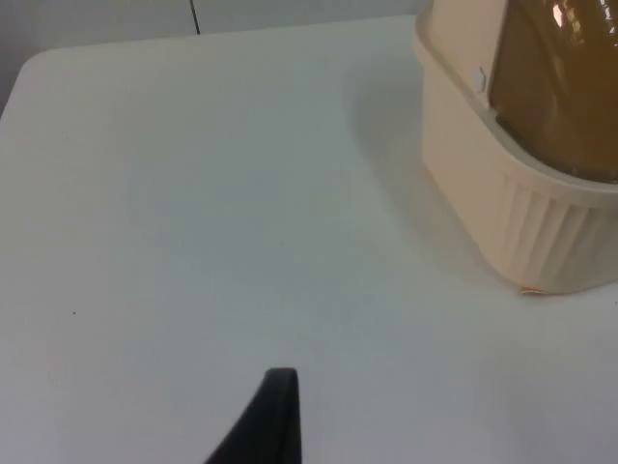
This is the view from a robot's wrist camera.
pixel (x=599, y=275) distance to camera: 44.2 cm.
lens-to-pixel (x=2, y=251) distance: 51.7 cm.
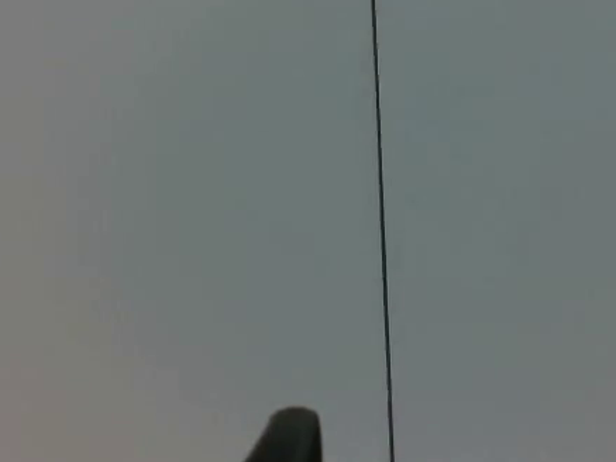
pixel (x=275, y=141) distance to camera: 64.0 cm.
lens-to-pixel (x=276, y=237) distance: 65.0 cm.
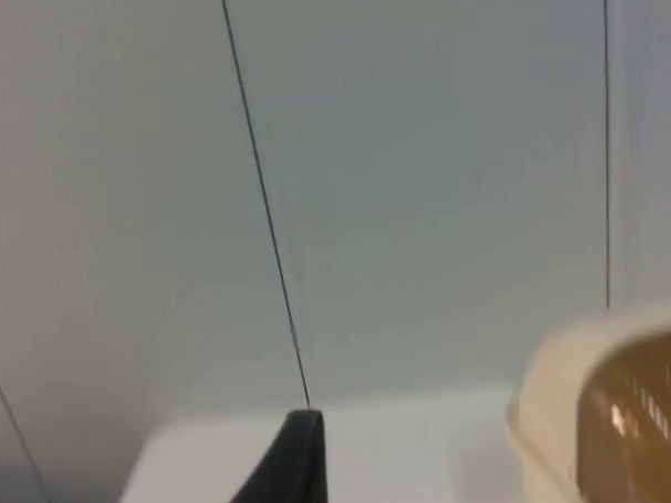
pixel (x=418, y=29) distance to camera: 72.7 cm.
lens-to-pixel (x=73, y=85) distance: 74.7 cm.
